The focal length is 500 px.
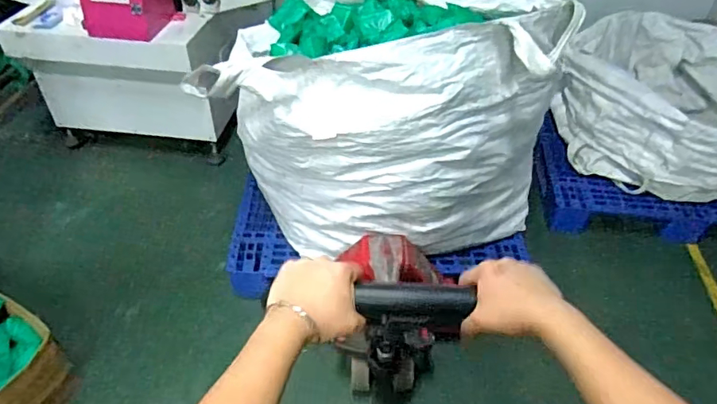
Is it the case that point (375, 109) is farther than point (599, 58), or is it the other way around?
point (599, 58)

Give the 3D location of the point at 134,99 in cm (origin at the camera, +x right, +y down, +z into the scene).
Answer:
(-95.1, -43.9, 213.5)

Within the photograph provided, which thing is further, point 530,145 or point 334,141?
point 530,145

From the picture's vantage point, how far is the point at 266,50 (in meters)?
1.726

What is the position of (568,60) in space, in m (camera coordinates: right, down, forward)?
(0.965, -0.652, 2.281)

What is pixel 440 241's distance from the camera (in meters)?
1.663

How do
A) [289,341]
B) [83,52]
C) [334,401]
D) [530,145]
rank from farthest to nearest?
[83,52]
[530,145]
[334,401]
[289,341]

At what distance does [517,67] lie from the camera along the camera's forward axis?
1.474m

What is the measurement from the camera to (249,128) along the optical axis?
1.560 m

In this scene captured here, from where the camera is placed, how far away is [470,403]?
1480 millimetres

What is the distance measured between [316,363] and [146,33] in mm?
1328

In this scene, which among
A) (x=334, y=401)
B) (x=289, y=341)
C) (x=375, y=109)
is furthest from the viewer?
(x=334, y=401)

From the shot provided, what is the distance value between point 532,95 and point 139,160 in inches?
70.33

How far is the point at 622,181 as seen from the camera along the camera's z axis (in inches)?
80.95

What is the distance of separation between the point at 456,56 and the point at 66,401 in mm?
1609

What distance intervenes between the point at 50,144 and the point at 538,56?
222.7 cm

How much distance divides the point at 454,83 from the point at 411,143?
0.674 feet

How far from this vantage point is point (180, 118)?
2167 mm

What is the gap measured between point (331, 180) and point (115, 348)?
961 millimetres

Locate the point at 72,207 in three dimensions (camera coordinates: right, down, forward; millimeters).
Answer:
(-1307, 22, 2308)

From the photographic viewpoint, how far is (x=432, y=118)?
1414mm

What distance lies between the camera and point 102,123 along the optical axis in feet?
7.302
